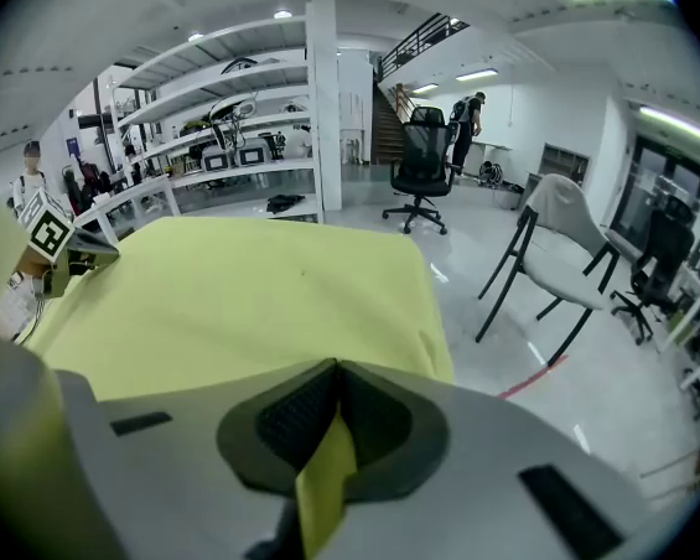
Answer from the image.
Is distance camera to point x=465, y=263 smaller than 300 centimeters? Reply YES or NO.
YES
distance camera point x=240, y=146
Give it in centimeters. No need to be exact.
Approximately 121 centimeters
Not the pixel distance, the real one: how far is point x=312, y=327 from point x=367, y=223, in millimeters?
Approximately 1844 millimeters
